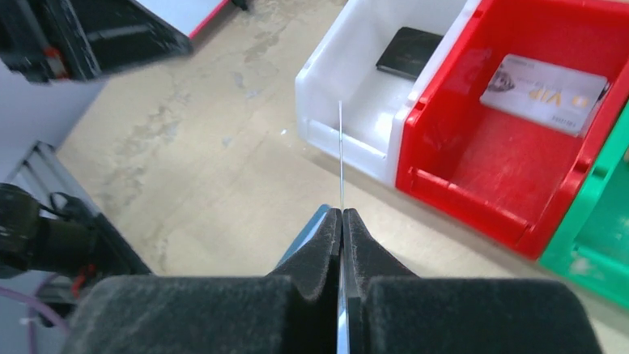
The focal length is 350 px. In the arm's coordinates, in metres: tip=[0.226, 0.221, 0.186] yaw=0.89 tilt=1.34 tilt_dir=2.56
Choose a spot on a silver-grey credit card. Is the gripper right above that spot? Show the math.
Silver-grey credit card: at (547, 92)
Going straight down, the gripper lands at: (426, 276)
Offset right in the picture: about 0.122 m
Offset up in the picture: about 0.148 m
Picture right, in the arm's axes = (cos(yaw), sin(yaw)) = (cos(0.89), sin(0.89)) = (0.629, 0.777)
Picture up, in the arm's axes = (-sin(yaw), cos(yaw)) = (-0.777, 0.629)
Move = offset right * picture right + offset up * picture up = 0.122 * (0.629, 0.777) + 0.148 * (-0.777, 0.629) = (-0.038, 0.188) m
New position = tip + move = (0.226, 0.221) + (-0.038, 0.188) = (0.188, 0.409) m
Distance to move = sqrt((-0.038)^2 + 0.188^2) = 0.192 m
Lined up (within 0.02 m)? 0.192 >= 0.02, so no
